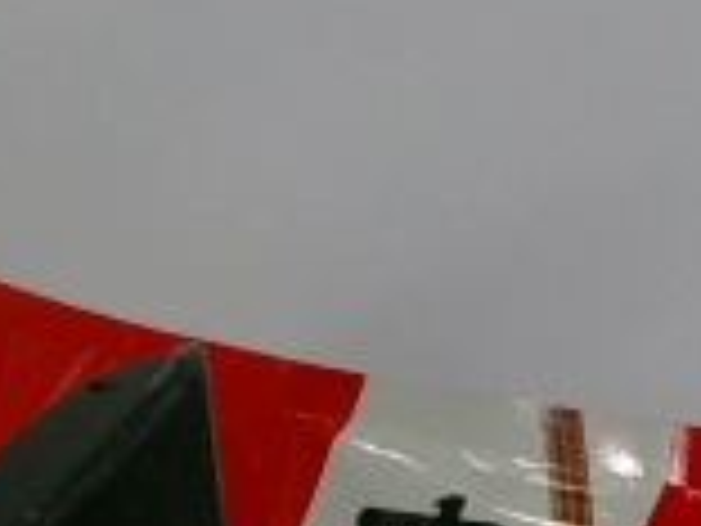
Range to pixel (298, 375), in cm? Looks like 18.6 cm.
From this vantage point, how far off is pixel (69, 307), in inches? Pixel (69, 307) sits about 8.1 in away.
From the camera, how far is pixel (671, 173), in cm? That's 20.2 cm.
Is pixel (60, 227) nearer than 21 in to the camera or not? yes
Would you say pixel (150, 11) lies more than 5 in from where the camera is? yes
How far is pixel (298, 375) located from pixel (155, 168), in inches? The distance is about 3.2 in.
